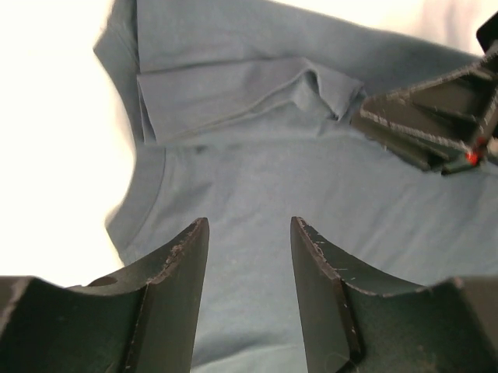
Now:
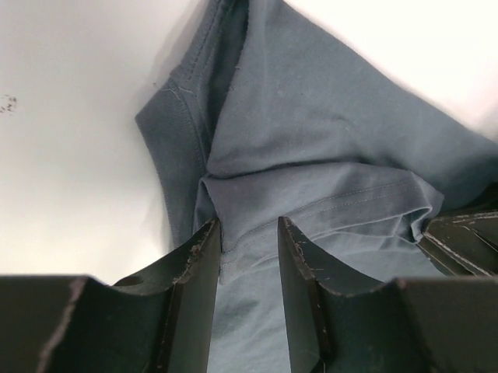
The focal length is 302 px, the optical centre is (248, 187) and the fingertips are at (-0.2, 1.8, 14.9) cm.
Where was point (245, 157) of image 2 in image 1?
[162, 60]
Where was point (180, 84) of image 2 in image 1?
[114, 24]
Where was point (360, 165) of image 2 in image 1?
[261, 61]
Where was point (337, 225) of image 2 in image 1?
[250, 104]
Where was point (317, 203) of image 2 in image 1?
[230, 92]
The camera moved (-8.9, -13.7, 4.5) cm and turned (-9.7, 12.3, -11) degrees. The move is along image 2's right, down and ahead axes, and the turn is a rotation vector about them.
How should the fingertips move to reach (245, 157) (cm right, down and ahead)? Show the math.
Match in image 1: (162, 60)
Lens distortion: small
Without the rotation = (162, 60) rotated by (9.7, -12.3, 11) degrees = (111, -45)
Shift in y = -45 - 157 = -202 px
Pixels from centre = -45 - 187 = -232 px
Depth = (focal length · move down - pixels from centre · move ahead) / shift = (302 · (-13.7) - (-232) · 4.5) / (-202) = (-4137.4 - (-1044)) / (-202) = -3093.4 / (-202) = 15.3 cm
Right of the camera = (x - centre x) · depth / focal length = (245 - 248) · 15.3 / 302 = -0.2 cm
Down from the camera = (y - centre y) · depth / focal length = (157 - 187) · 15.3 / 302 = -1.5 cm
From the fingertips = (right, down, depth) - fingertips = (-0.2, -1.5, 15.3) - (-0.2, 1.8, 14.9) = (0.0, -3.3, 0.4) cm
If I closed now, would that point be between the fingertips? no
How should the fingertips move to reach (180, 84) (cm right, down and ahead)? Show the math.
Match in image 1: (114, 24)
Lens distortion: small
Without the rotation = (114, 24) rotated by (9.7, -12.3, 11) degrees = (52, -115)
Shift in y = -115 - 84 = -199 px
Pixels from centre = -115 - 187 = -302 px
Depth = (focal length · move down - pixels from centre · move ahead) / shift = (302 · (-13.7) - (-302) · 4.5) / (-199) = (-4137.4 - (-1359)) / (-199) = -2778.4 / (-199) = 14.0 cm
Right of the camera = (x - centre x) · depth / focal length = (180 - 248) · 14.0 / 302 = -3.2 cm
Down from the camera = (y - centre y) · depth / focal length = (84 - 187) · 14.0 / 302 = -4.8 cm
From the fingertips = (right, down, depth) - fingertips = (-3.2, -4.8, 14.0) - (-0.2, 1.8, 14.9) = (-3.0, -6.6, -0.9) cm
If I closed now, would that point be between the fingertips? no
